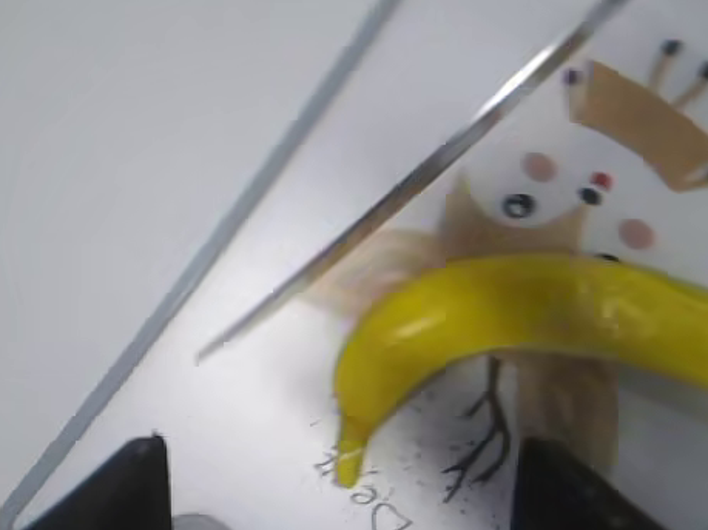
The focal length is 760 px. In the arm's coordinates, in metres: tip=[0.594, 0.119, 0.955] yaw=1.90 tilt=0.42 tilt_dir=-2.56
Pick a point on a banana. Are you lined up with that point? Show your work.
Banana: pixel (574, 305)
Where the gripper would land: (375, 398)
Gap right in the image ≈ 0.066 m
Gap up in the image ≈ 0.032 m
Image right, in the arm's axes = (cos(yaw), sin(yaw)) = (cos(1.90), sin(1.90)) = (-0.323, 0.946)
Image up, in the arm's axes = (-sin(yaw), cos(yaw)) = (-0.946, -0.323)
Move = gap right × image right + gap up × image up = 0.066 × (-0.323, 0.946) + 0.032 × (-0.946, -0.323) = (-0.052, 0.052) m
Target = tip + move = (0.594, 0.119) + (-0.052, 0.052) = (0.542, 0.171) m
Distance to move = √((-0.052)² + 0.052²) = 0.074 m
Lined up (within 0.02 m)? 0.074 ≥ 0.02, so no
